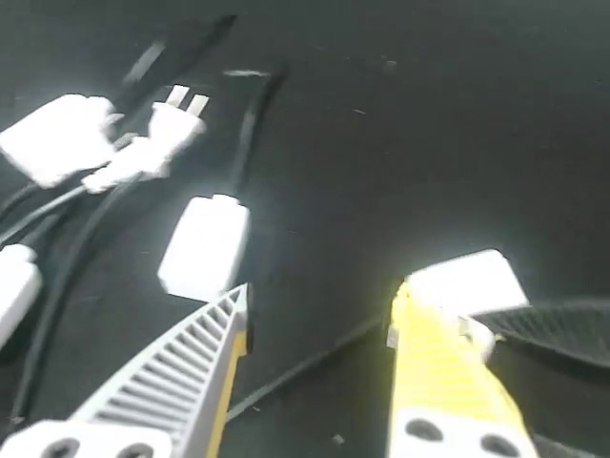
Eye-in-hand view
how far away is the surface at (86, 212) from the camera in this shot
(Unit: centimeters)
Answer: 22.8 centimetres
which is nearer, the surface at (111, 162) or the surface at (254, 131)
Answer: the surface at (111, 162)
I need to know which of the surface at (214, 165) and the surface at (119, 275) is farther from the camera.
Answer: the surface at (214, 165)
How far off is the surface at (427, 260) from whoever took this picture? (Unit: centimeters)
Answer: 23.0 centimetres
Can you tell how far the surface at (437, 278) is from the camera? (Unit: centimeters)
Answer: 20.7 centimetres
